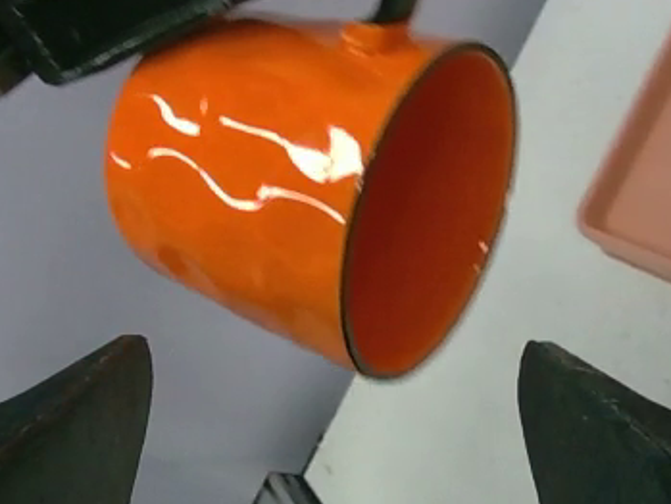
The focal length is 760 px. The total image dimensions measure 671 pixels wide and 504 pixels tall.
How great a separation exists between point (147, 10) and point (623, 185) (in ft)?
1.402

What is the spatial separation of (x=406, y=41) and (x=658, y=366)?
391mm

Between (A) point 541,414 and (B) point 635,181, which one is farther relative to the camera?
(B) point 635,181

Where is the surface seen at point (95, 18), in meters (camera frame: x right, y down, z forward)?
(-0.061, -0.060, 0.195)

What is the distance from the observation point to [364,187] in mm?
152

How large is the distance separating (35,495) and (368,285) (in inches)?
4.59

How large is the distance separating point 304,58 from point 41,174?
490 millimetres

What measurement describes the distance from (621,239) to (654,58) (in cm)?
12.9

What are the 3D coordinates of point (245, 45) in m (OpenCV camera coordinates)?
(-0.021, -0.048, 0.176)

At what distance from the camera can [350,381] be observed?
796 millimetres

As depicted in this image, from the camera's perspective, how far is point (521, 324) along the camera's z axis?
0.590 meters

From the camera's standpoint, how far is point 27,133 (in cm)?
58.6

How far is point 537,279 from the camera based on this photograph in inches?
23.32

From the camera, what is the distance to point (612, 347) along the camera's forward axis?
516 mm

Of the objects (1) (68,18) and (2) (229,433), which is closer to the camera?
(1) (68,18)

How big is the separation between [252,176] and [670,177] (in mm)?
423

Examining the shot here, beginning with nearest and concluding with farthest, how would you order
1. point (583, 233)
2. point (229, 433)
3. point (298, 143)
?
point (298, 143), point (583, 233), point (229, 433)

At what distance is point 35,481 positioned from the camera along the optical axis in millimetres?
93

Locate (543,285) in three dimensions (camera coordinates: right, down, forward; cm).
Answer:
(16.1, 2.6, 58.4)

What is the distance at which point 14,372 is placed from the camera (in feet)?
2.110

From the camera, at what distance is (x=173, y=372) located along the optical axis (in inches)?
27.84

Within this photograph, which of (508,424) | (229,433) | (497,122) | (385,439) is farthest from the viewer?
(229,433)

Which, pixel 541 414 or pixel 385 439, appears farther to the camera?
pixel 385 439
